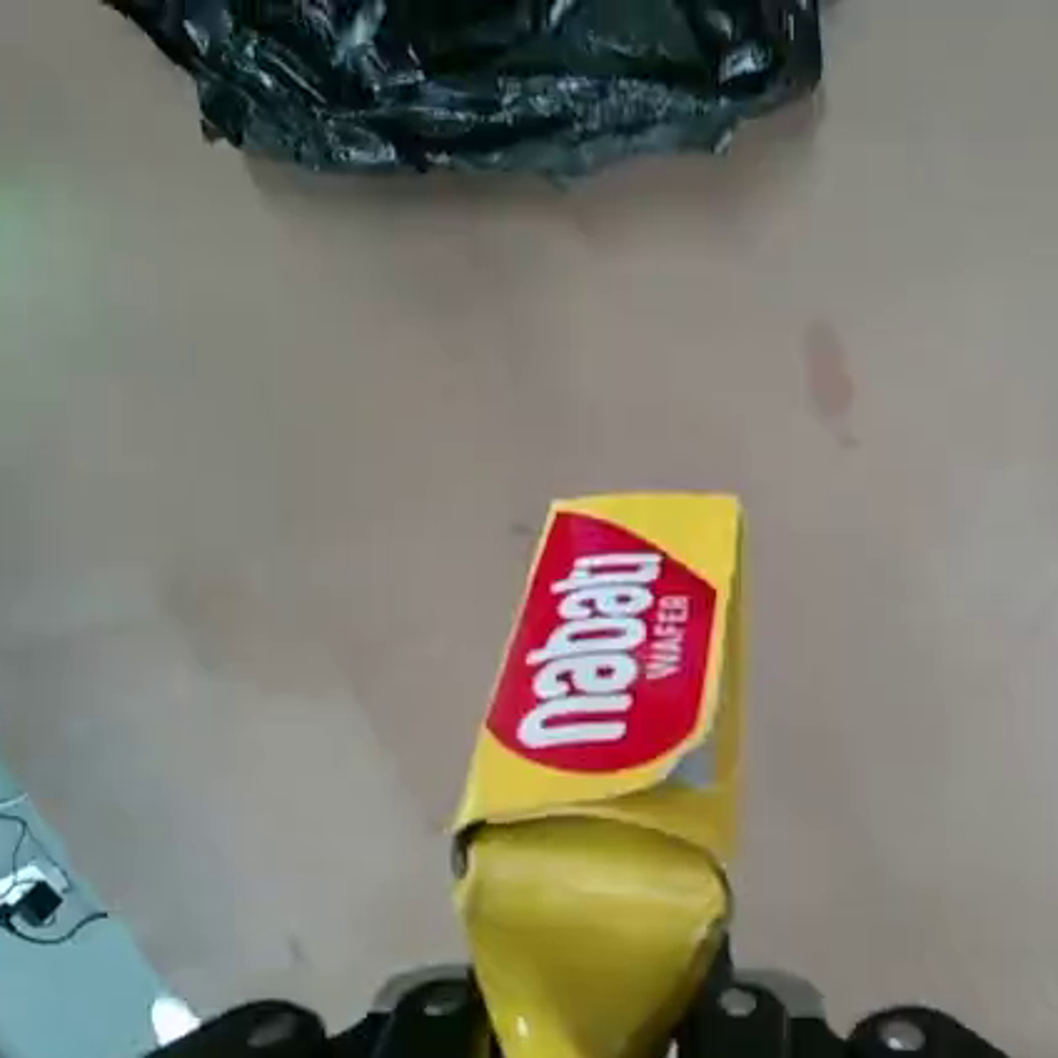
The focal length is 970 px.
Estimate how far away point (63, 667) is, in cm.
73.0
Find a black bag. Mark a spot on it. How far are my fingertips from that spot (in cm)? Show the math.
Where the fingertips would meet: pixel (619, 927), depth ≈ 15.6 cm
Black bag: pixel (325, 86), depth ≈ 48.0 cm
Forward = object depth - fingertip depth = 48.0 - 15.6 = 32.4 cm
Right of the fingertips ≈ -16.4 cm
Down from the fingertips ≈ -31.4 cm
Straight-line distance = √(forward² + right² + down²) = √(32.4² + (-16.4)² + (-31.4)²) = 48.0 cm
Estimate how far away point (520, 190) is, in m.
0.526
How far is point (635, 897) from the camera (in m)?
0.101
